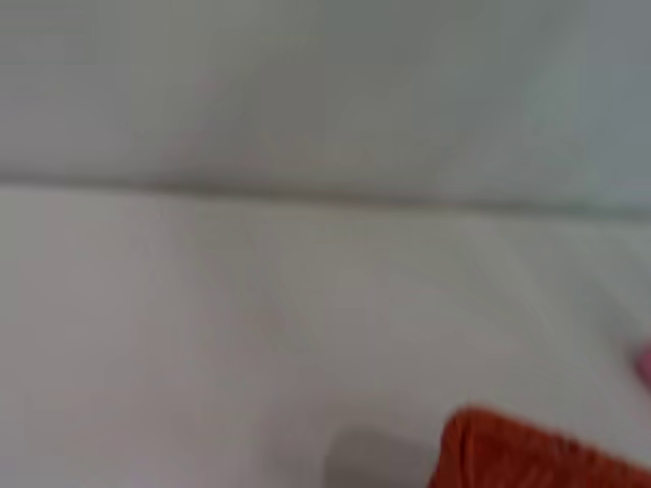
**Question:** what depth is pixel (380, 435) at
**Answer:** Depth: 441 mm.

